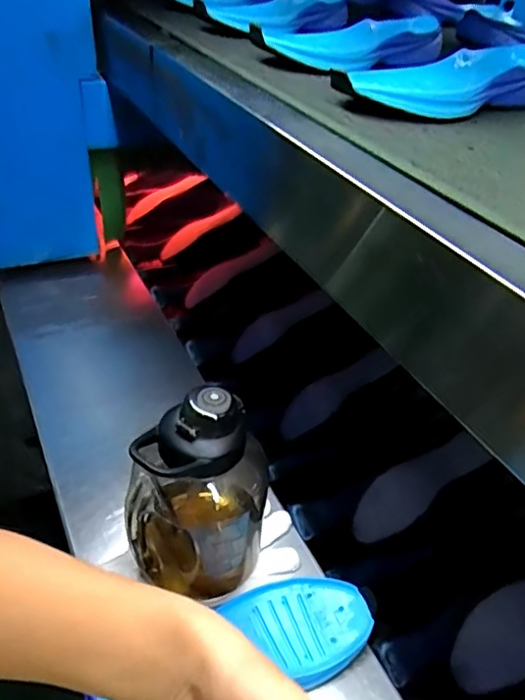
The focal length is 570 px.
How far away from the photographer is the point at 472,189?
41.3 centimetres

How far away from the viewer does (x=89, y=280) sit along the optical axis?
1.023 metres

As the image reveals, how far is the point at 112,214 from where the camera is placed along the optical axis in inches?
42.30

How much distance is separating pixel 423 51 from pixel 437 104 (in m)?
0.235

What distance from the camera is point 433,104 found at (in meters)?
0.545

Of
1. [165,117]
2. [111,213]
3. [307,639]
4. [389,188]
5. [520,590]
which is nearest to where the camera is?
[389,188]

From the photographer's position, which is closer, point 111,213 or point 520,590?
point 520,590

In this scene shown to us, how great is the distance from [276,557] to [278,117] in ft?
1.450

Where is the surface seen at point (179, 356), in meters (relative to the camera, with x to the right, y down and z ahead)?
(-0.140, 0.012, 0.963)

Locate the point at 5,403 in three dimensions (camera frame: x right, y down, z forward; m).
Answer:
(-0.497, 0.105, 1.108)

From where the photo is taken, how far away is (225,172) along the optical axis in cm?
62.2

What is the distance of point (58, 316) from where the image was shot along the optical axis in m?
0.871

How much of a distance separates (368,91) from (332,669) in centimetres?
52.8

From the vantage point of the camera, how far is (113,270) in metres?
1.088

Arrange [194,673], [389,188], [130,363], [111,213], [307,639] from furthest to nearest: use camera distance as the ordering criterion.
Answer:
[111,213], [130,363], [307,639], [389,188], [194,673]

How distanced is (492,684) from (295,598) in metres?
0.214

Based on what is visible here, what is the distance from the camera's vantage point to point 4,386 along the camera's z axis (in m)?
1.085

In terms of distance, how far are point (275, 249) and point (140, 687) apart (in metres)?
0.877

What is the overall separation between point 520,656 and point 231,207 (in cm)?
91.6

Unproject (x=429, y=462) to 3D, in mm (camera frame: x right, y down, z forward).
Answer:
(215, 146, 725)

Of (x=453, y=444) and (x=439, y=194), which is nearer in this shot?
(x=439, y=194)

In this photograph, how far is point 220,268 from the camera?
108.5cm
